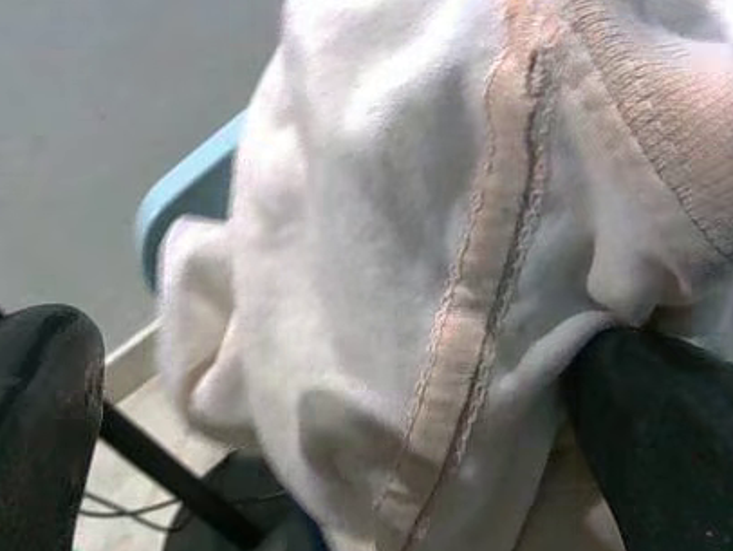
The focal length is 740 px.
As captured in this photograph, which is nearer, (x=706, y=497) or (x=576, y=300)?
(x=706, y=497)

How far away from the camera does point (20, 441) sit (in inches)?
2.62

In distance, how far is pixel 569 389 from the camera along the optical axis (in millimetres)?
100

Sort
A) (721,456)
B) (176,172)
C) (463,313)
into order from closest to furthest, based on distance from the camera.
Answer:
(721,456) < (463,313) < (176,172)

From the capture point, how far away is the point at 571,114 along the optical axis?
0.085 meters

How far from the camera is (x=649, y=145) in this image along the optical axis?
0.081 meters

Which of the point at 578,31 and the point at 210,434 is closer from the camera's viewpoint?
the point at 578,31

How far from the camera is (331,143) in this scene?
0.098 metres

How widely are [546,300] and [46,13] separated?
1.001 m

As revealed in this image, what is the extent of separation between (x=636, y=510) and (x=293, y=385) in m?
0.046

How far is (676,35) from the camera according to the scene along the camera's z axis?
8.7cm

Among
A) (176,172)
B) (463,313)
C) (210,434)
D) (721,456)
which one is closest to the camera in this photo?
(721,456)

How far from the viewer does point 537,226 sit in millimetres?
90

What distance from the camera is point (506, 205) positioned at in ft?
0.296

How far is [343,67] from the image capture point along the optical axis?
0.103m

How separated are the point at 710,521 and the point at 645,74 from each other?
46mm

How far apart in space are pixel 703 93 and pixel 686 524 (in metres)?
0.045

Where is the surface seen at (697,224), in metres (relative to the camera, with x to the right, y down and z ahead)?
(0.034, -0.005, 0.080)

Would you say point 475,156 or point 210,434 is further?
point 210,434

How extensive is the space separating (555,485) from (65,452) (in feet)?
0.222

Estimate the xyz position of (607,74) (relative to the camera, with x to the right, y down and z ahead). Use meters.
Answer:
(0.026, -0.022, 0.083)

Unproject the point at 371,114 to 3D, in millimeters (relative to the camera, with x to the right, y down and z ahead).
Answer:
(0, -20, 94)

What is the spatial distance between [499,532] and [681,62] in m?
0.066
